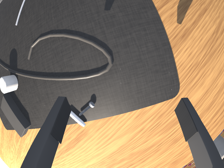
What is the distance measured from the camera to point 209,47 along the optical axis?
0.131 m

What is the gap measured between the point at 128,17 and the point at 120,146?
0.222 meters

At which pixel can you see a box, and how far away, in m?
(14, 115), 0.175 m

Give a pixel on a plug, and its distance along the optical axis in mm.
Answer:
(77, 119), 170 mm

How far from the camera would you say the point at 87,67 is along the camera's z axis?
0.523 feet

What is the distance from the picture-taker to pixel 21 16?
0.153m

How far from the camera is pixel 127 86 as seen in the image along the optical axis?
0.158 m

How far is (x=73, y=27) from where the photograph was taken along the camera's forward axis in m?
0.150

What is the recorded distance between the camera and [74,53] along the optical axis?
0.517ft

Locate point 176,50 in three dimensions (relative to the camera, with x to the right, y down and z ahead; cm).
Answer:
(9.8, -5.2, 14.2)

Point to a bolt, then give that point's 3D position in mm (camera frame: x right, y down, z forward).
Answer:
[91, 105], at (-31, 32, 160)

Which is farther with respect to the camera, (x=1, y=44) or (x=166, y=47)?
(x=1, y=44)

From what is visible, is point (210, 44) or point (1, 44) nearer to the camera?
point (210, 44)

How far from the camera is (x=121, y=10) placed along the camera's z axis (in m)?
0.138

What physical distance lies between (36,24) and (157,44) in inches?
8.73

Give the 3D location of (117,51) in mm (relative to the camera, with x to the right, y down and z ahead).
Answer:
(7, -47, 151)

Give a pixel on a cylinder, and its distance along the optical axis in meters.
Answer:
[8,84], 0.154 meters

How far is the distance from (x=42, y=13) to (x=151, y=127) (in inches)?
11.55

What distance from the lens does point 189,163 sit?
1.169m
